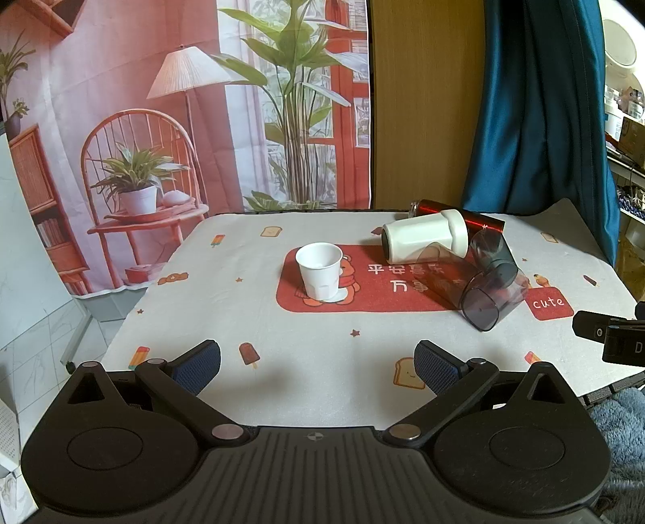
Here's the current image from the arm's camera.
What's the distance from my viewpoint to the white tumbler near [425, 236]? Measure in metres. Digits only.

0.451

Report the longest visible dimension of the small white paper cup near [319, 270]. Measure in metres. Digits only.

0.087

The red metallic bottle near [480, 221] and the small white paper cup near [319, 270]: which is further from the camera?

red metallic bottle

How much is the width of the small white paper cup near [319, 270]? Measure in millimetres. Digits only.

55

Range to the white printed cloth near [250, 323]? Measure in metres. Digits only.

0.408

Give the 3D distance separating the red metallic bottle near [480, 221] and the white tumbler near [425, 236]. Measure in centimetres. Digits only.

15.0

